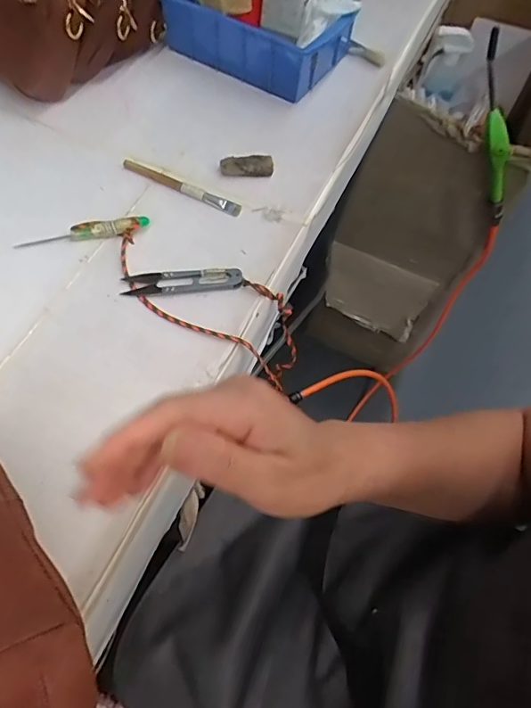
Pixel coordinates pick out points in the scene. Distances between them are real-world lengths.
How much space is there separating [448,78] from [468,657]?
1.05 metres

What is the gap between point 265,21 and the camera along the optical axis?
580 mm

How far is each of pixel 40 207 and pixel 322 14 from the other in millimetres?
370

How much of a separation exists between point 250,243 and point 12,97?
1.068 ft

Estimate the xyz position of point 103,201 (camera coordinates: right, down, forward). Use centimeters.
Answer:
(-15.7, -14.7, 48.0)

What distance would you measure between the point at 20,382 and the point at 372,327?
0.79m

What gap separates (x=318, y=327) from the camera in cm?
122.8

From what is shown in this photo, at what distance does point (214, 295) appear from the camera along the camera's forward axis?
0.43 m

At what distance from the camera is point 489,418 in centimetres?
37.9

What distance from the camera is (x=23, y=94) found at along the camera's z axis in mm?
538

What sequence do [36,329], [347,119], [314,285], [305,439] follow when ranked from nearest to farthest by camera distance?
1. [305,439]
2. [36,329]
3. [347,119]
4. [314,285]

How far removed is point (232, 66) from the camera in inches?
22.43

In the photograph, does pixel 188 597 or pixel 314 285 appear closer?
pixel 188 597

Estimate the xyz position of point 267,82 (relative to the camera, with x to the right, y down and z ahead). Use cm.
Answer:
(0.3, -30.9, 56.5)

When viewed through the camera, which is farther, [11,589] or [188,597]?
[188,597]

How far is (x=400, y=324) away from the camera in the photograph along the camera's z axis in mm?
1020

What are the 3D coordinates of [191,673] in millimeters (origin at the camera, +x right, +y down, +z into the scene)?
(-65, 279, 434)

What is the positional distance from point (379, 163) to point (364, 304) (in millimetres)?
308

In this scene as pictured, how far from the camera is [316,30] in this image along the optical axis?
539 millimetres

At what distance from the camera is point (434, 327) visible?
106.7 centimetres

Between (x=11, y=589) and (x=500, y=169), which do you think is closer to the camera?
(x=11, y=589)

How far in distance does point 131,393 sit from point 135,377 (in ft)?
0.04

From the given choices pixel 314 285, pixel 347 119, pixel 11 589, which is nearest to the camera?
pixel 11 589
